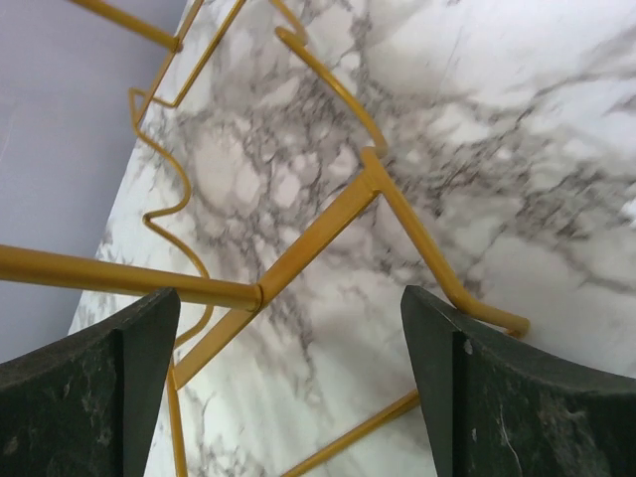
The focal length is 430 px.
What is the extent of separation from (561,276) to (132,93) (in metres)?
0.48

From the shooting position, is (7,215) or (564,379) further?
(7,215)

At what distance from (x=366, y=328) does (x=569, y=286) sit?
0.278 feet

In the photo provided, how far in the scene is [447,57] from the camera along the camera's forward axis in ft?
0.65

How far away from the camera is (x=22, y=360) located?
0.273 feet

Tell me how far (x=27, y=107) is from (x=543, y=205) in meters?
0.49

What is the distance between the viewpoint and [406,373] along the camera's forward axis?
0.576 ft

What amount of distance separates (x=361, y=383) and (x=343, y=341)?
0.02 metres

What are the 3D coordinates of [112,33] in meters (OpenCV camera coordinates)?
(-0.224, -0.224, 0.463)

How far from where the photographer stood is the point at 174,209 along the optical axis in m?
0.35

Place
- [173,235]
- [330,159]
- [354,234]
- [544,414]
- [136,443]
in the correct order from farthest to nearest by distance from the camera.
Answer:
[173,235]
[330,159]
[354,234]
[136,443]
[544,414]

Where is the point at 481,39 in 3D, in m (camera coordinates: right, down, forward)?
(0.070, -0.085, 0.186)

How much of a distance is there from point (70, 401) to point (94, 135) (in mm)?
479

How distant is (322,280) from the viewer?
22.1cm

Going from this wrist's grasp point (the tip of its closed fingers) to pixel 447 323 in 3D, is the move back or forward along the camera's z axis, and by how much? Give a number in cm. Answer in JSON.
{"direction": "back", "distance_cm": 4.4}

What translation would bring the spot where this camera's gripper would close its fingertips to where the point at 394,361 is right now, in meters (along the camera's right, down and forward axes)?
(0.041, 0.032, 0.032)

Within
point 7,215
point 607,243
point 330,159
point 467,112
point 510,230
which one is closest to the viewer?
point 607,243

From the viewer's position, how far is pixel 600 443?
5.4 centimetres

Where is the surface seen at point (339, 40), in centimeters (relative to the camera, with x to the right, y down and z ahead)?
(1.3, -11.7, 25.5)

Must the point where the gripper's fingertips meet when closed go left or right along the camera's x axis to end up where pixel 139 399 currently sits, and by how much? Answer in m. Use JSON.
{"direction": "left", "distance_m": 0.038}

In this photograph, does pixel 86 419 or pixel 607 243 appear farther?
pixel 607 243

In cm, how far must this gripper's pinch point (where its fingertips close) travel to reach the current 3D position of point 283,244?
10.2

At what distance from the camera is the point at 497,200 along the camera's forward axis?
6.51 inches

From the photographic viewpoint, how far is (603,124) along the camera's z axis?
145 mm

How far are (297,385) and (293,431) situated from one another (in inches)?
0.88

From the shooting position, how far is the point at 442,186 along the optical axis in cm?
18.4

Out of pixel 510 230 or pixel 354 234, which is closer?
pixel 510 230
